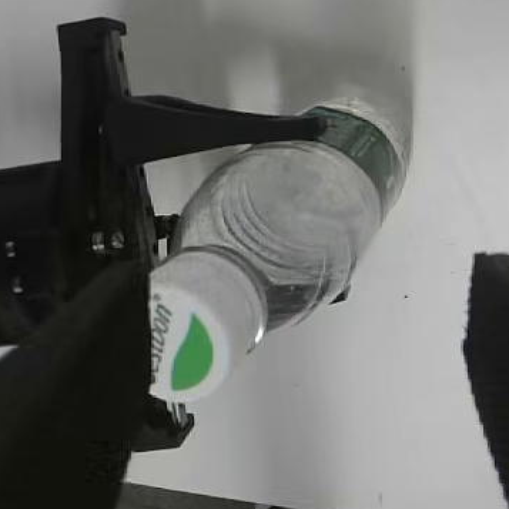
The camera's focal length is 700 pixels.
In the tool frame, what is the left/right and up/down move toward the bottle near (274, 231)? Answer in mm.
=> It's 9 millimeters left and 29 millimeters down in the gripper's frame.
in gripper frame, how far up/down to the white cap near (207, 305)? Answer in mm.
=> Shift 25 millimeters down.
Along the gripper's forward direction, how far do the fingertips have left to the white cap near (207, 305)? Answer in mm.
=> It's 36 millimeters.
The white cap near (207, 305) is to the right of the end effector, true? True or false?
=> False
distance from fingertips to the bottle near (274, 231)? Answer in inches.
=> 3.2 inches, roughly.
